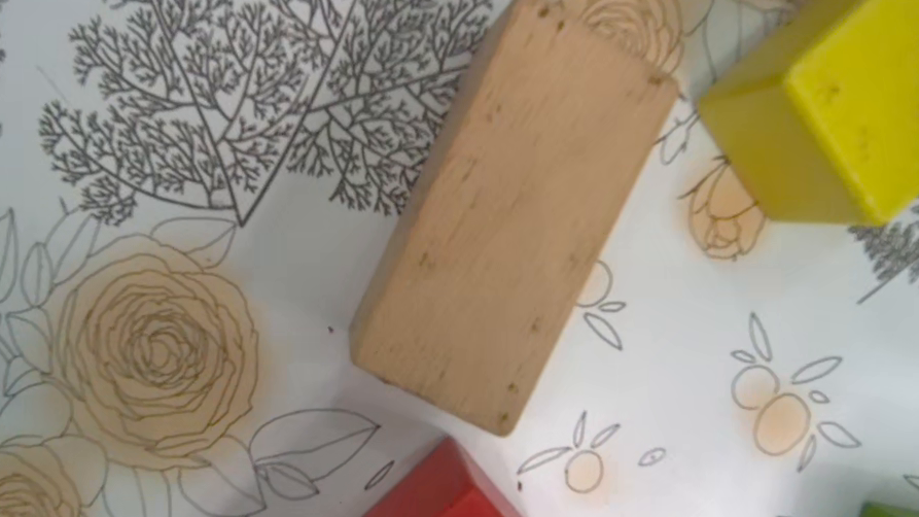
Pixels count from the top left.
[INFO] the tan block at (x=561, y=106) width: 3 cm
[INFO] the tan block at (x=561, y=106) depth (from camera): 11 cm
